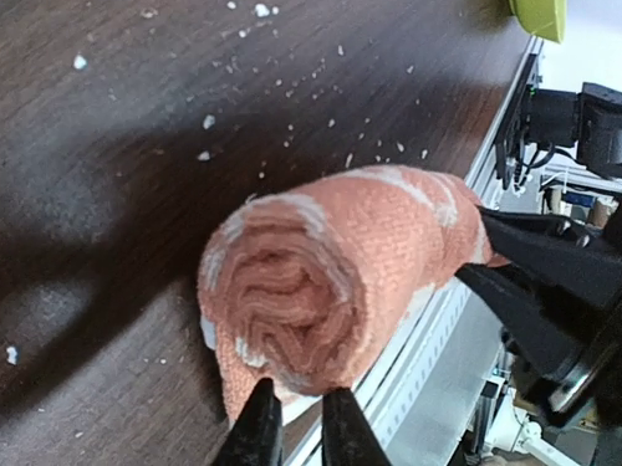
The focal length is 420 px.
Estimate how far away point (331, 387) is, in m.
0.087
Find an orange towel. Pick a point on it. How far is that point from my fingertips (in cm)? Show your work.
Where the fingertips would meet: at (302, 396), depth ≈ 9.3 cm
Orange towel: at (314, 270), depth ≈ 9.3 cm
Ahead = object depth − fingertip depth = 9.3 − 9.3 = 0.0 cm
Right of the fingertips ≈ 0.2 cm
Down from the fingertips ≈ -3.3 cm
Total distance = √(ahead² + right² + down²) = √(0.0² + 0.2² + (-3.3)²) = 3.3 cm
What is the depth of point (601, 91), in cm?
34.5
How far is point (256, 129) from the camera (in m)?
0.132
